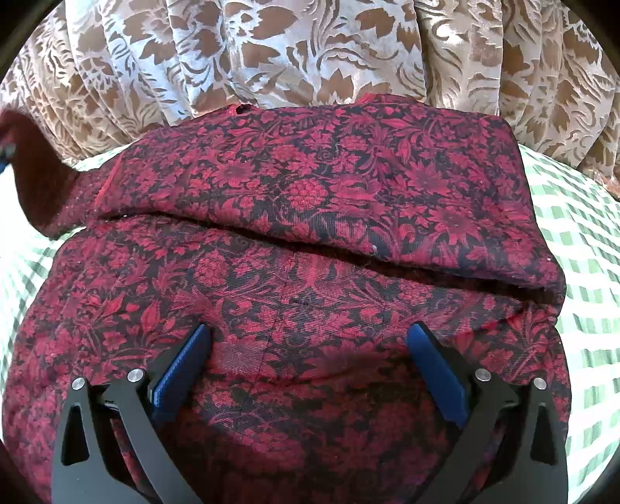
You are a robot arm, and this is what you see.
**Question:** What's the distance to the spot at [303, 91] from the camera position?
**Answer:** around 28.2 centimetres

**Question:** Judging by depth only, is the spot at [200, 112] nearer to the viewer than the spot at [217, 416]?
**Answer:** nope

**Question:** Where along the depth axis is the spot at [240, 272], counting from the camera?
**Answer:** around 11.1 centimetres

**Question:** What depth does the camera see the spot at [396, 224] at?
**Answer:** around 10.1 centimetres

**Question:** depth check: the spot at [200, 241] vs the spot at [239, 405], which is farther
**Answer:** the spot at [200, 241]

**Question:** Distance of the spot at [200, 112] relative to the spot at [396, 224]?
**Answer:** around 37.0 centimetres

